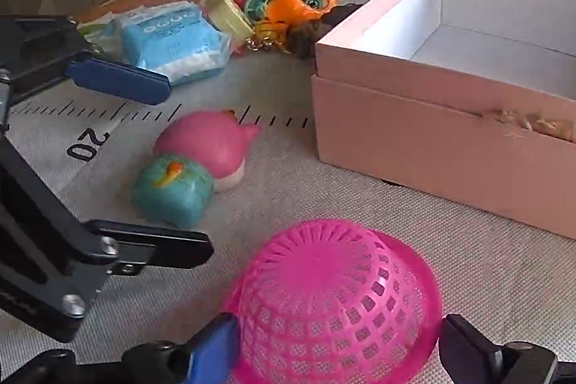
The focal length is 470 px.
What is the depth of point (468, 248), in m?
0.202
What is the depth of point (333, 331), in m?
0.120
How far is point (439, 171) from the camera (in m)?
0.211
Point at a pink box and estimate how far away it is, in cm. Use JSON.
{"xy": [448, 88], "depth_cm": 18.2}
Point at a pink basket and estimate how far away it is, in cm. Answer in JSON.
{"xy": [336, 307], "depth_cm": 12.1}
